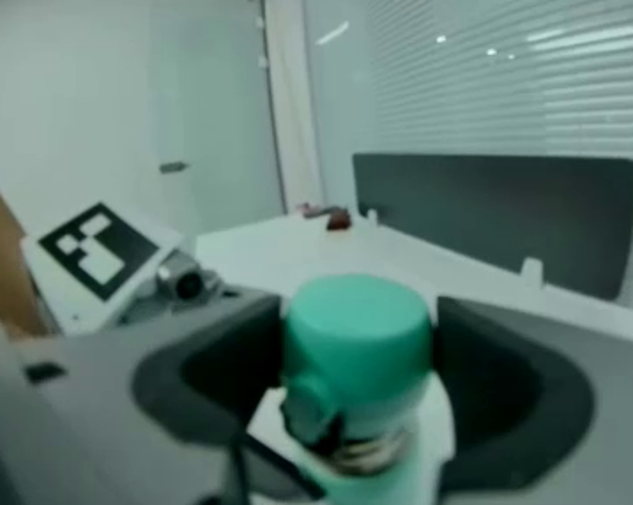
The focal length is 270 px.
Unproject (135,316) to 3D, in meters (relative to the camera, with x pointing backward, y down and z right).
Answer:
(-0.141, 0.040, -0.099)

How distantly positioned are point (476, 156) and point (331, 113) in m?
0.744

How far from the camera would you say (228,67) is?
5.693 ft

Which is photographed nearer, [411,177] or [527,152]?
[527,152]

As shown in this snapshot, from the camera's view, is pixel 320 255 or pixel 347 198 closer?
pixel 320 255

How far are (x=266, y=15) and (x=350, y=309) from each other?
2.509 m

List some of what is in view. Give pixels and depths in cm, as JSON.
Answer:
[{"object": "lid", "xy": [354, 334], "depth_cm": 8.2}]

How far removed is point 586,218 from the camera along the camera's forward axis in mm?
296

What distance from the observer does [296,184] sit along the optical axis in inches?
82.04

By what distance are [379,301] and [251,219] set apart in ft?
7.156

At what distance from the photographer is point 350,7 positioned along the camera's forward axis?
66.3cm

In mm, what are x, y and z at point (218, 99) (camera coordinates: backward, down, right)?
(-1801, -1140, -808)

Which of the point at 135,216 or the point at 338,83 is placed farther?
the point at 338,83

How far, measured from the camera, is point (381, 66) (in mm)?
648

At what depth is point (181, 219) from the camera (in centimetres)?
201.7

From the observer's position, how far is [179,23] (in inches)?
59.14

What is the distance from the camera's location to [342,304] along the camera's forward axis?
93 millimetres

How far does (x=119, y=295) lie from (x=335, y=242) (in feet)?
2.354
